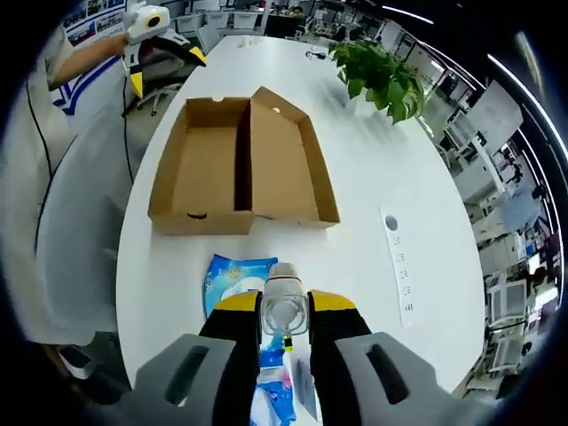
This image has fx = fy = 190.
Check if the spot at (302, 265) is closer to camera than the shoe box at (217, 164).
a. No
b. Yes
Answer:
b.
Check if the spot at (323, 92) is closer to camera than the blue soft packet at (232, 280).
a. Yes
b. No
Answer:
b.
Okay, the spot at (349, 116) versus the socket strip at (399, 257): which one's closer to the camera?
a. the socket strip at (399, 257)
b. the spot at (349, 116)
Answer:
a.
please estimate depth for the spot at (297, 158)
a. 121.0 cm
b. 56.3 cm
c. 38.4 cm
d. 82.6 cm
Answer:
c.
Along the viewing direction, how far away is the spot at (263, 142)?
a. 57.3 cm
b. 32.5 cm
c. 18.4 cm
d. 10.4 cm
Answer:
b.
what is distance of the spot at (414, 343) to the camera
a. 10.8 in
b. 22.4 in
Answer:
a.
